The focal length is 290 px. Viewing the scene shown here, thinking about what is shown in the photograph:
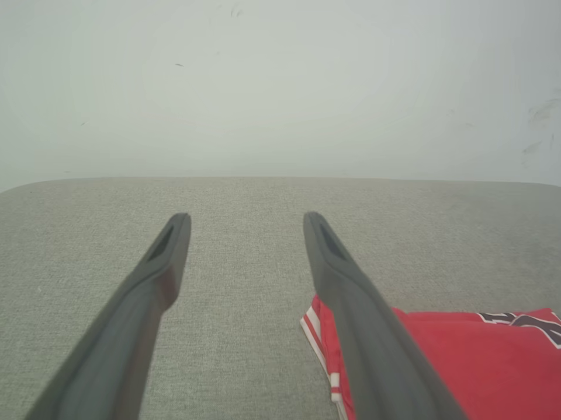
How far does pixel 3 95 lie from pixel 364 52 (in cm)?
73.0

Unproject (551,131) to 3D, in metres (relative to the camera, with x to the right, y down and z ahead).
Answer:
(0.667, -0.193, 0.725)

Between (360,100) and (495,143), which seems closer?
(360,100)

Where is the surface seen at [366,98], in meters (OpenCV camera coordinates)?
(0.182, -0.238, 0.619)

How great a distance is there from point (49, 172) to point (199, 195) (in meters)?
0.46

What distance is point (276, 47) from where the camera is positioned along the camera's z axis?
0.54m

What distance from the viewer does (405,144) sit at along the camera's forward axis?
2.269ft

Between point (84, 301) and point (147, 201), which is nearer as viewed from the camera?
point (84, 301)

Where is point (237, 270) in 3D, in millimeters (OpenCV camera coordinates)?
(-44, 61, 288)

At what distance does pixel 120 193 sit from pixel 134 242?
0.472 ft

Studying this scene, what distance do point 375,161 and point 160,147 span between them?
1.643ft

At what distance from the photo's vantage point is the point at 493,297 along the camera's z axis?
29.2cm

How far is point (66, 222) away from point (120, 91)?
332 millimetres

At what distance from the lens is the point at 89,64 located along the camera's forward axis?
50.6 centimetres

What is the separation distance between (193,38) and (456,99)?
0.57m

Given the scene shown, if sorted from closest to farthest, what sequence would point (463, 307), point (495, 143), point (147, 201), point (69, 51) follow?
point (463, 307) → point (147, 201) → point (69, 51) → point (495, 143)

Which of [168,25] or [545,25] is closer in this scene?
[168,25]

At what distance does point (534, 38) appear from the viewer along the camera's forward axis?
1.967 ft

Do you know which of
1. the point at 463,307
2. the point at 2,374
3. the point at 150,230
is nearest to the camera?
the point at 2,374

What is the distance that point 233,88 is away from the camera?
1.862 ft

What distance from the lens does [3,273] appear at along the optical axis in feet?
0.84

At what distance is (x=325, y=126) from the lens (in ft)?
2.10

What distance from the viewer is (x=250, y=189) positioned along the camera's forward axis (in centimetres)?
45.0
